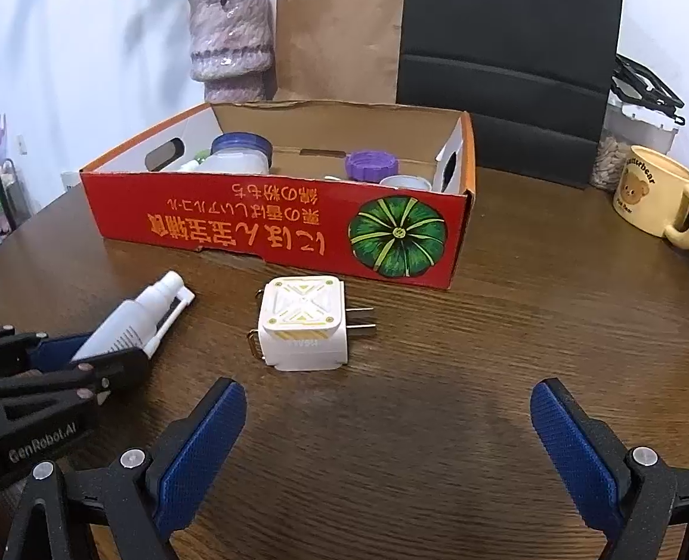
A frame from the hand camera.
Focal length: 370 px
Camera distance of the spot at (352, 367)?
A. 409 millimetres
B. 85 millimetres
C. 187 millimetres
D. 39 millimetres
C
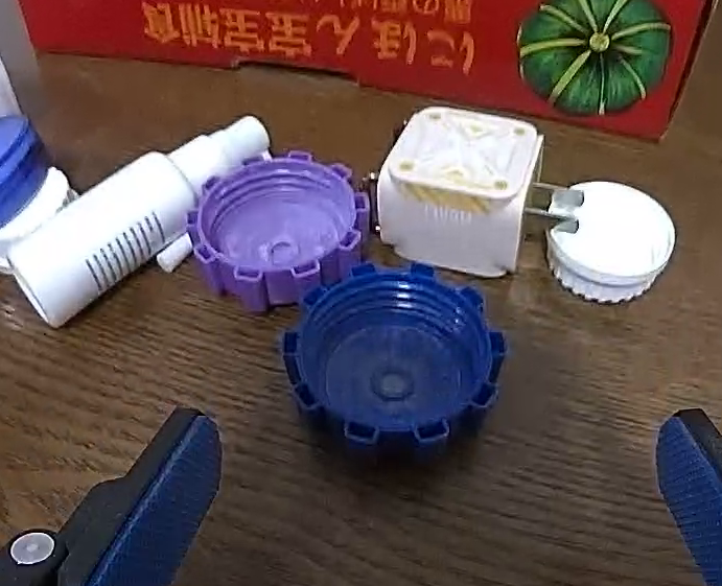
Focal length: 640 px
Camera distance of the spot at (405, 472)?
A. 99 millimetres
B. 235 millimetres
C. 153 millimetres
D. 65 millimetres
C
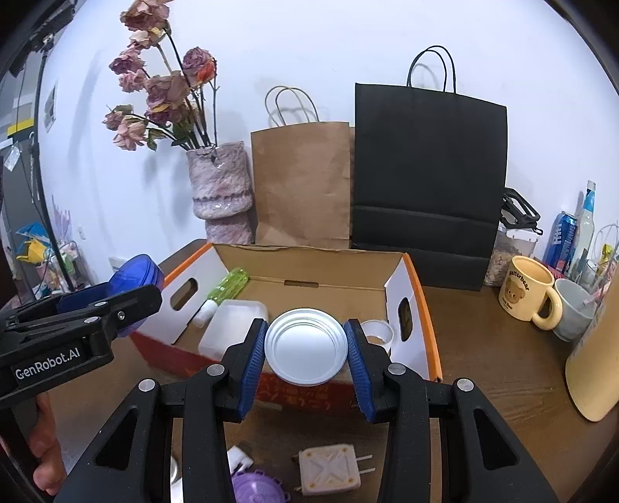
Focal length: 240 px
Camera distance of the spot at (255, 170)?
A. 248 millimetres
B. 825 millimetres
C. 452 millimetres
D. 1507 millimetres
C
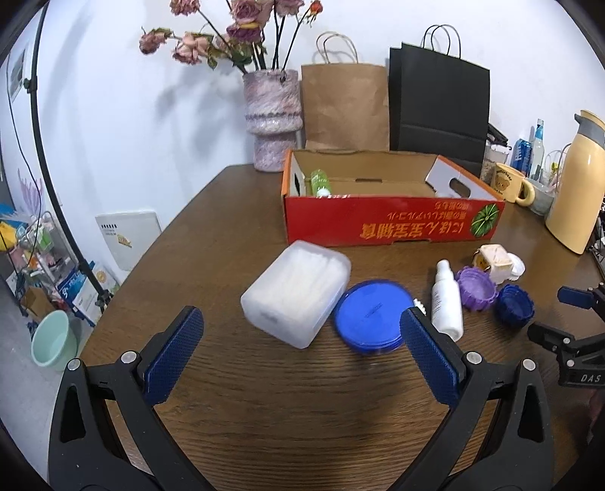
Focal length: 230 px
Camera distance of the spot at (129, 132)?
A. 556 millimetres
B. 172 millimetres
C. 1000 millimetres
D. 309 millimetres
A
